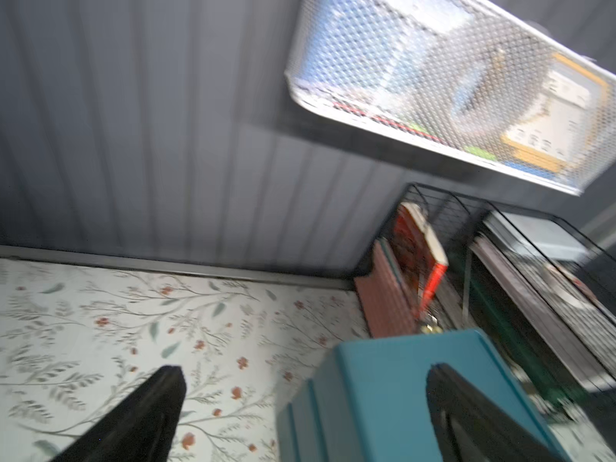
**Question:** distance the spot at (187, 153) and the spot at (433, 80)
In millimeters, please. Answer in a sentence.
**Answer:** The segment joining the spot at (187, 153) and the spot at (433, 80) has a length of 319 mm.

**Question:** distance the spot at (144, 297) and the spot at (186, 175)
In millimeters, please. Answer in a sentence.
**Answer:** The segment joining the spot at (144, 297) and the spot at (186, 175) has a length of 202 mm.

**Question:** distance the spot at (303, 263) and the spot at (86, 191)
In millimeters, please. Answer in a sentence.
**Answer:** The segment joining the spot at (303, 263) and the spot at (86, 191) has a length of 393 mm.

**Question:** How far back from the lens is the spot at (169, 348) in millimeters? Answer in a sentence.
**Answer:** The spot at (169, 348) appears at a camera distance of 379 mm.

